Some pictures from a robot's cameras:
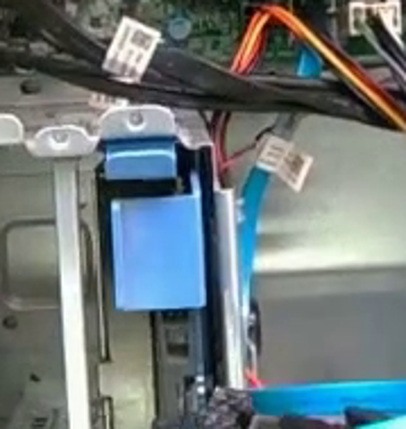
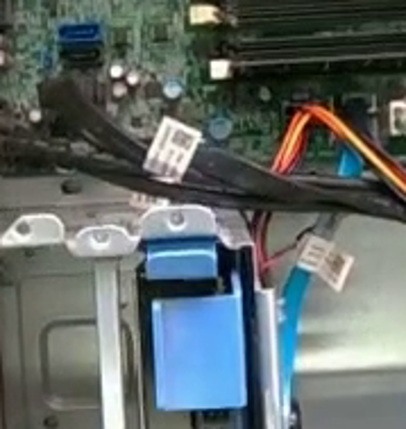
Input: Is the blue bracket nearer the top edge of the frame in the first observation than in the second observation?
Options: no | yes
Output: yes
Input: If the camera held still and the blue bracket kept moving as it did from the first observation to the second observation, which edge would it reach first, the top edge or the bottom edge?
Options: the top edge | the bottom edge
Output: the bottom edge
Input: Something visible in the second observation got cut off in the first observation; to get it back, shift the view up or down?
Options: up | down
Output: up
